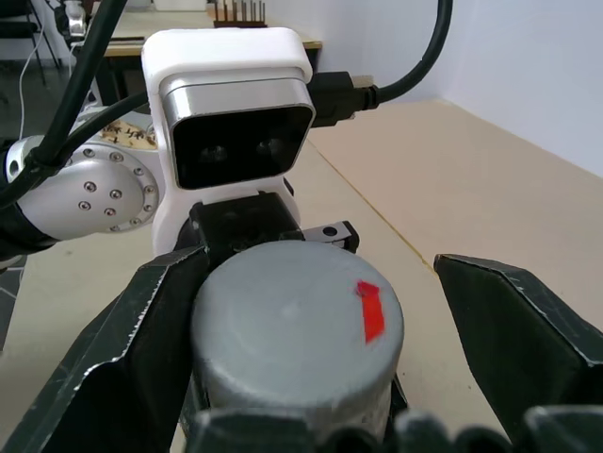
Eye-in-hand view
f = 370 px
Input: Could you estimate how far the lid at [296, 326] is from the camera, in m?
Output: 0.079 meters
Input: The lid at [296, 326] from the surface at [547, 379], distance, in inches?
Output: 1.8 inches
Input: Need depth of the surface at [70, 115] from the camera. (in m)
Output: 0.118 meters
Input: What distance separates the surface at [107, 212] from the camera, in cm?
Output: 20.4 centimeters
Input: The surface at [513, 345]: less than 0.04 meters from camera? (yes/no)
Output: no
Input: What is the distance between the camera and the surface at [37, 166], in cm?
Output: 12.9 centimeters
